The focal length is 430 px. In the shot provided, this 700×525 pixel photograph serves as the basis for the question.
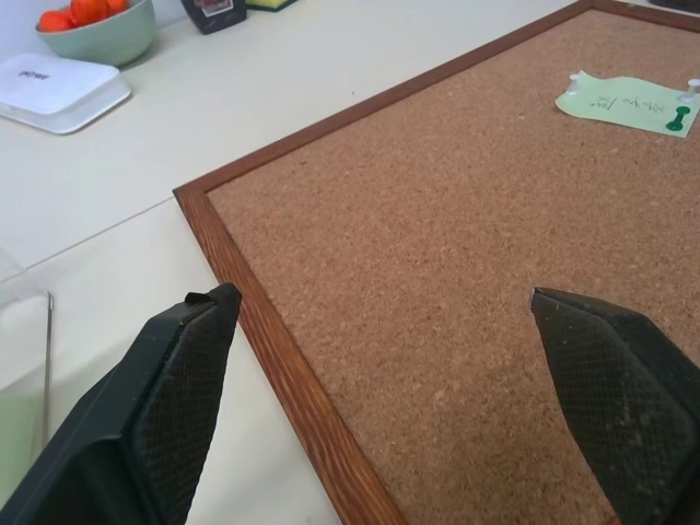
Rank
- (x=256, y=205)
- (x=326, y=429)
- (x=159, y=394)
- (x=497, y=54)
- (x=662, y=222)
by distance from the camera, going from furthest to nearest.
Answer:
(x=497, y=54) > (x=256, y=205) > (x=662, y=222) > (x=326, y=429) > (x=159, y=394)

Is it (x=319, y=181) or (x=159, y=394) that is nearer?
(x=159, y=394)

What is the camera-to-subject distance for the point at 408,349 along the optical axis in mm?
180

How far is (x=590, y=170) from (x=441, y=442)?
17.0 cm

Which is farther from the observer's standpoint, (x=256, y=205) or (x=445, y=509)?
(x=256, y=205)

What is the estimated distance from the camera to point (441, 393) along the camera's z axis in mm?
165

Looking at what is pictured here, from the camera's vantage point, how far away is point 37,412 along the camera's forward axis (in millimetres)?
204

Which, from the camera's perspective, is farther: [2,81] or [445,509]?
[2,81]

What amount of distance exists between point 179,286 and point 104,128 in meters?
0.255

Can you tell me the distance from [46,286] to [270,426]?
0.624 ft

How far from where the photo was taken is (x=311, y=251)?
22.9cm

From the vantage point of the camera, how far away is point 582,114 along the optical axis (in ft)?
0.868

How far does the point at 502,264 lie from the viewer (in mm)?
199

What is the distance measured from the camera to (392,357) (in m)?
0.179

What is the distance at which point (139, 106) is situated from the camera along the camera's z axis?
1.397ft

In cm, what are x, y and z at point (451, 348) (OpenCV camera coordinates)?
(4.2, 3.4, 17.6)

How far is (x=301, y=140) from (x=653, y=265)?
0.222m

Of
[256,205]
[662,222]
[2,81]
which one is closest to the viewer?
[662,222]

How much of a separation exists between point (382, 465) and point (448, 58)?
13.40 inches

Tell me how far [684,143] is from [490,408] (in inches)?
7.59

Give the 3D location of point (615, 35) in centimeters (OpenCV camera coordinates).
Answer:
(20.4, -17.8, 32.5)

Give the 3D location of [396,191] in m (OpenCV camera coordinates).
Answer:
(0.027, -0.043, 0.247)

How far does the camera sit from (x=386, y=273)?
0.208m
